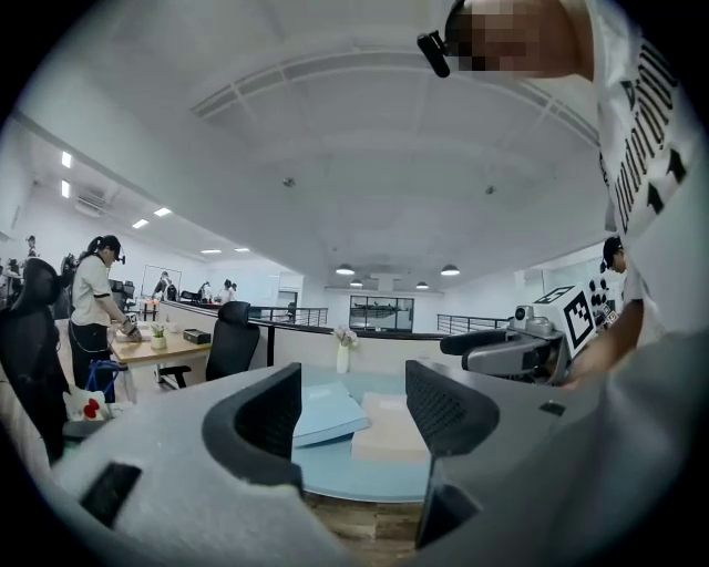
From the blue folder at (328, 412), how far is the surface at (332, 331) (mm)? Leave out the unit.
653
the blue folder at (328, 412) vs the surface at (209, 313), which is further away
surface at (209, 313)
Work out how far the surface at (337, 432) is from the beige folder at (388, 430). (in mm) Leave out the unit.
151
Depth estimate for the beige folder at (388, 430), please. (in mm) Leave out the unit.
392
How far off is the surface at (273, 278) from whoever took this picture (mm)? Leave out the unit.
5717
